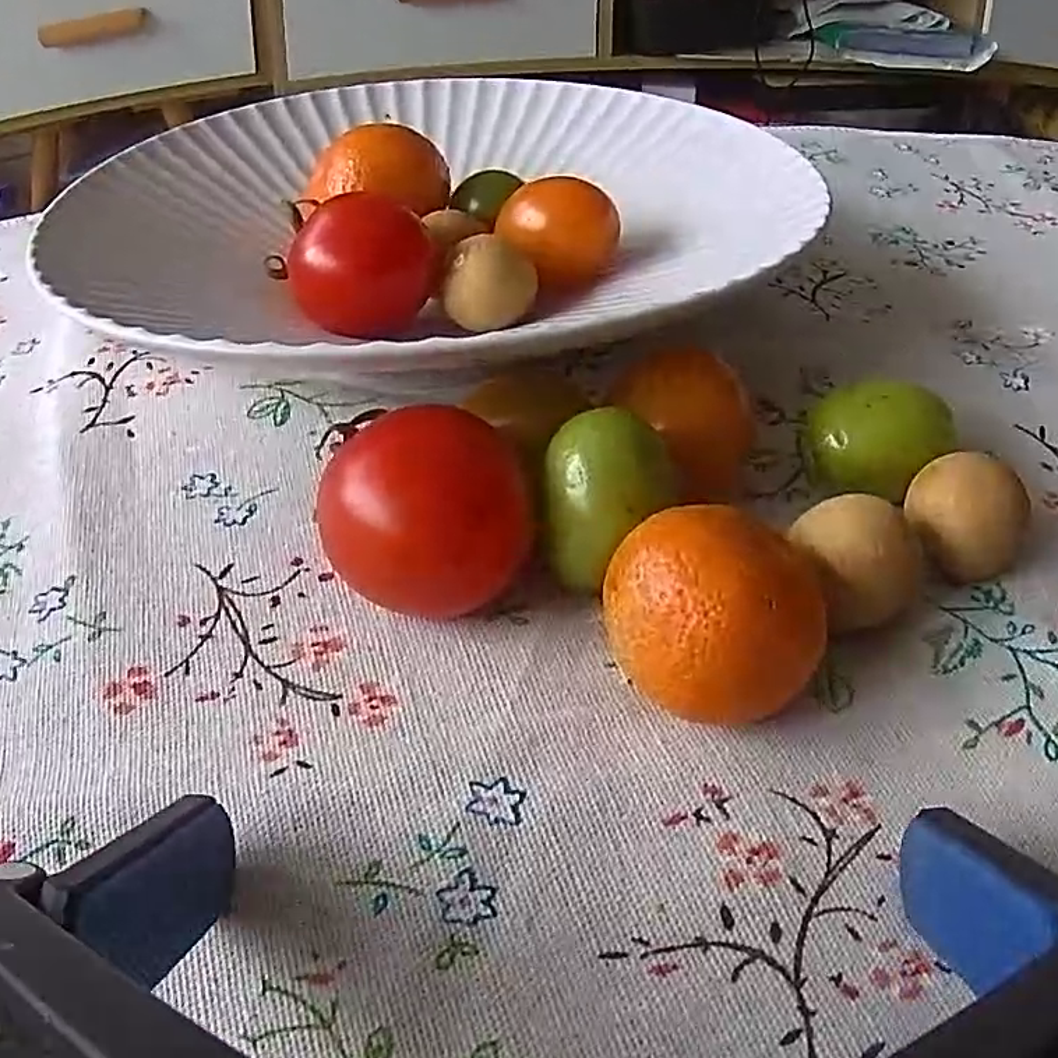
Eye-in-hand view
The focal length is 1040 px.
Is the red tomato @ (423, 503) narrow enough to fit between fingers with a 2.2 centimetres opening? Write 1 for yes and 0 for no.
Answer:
0
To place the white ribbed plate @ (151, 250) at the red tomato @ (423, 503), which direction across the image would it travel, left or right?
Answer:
right
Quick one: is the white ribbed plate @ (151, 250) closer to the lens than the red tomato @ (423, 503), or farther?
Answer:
farther
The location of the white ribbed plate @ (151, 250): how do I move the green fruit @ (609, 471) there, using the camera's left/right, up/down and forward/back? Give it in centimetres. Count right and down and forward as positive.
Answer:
(-11.6, -6.7, 7.3)
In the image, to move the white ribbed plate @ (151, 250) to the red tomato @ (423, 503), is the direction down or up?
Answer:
down
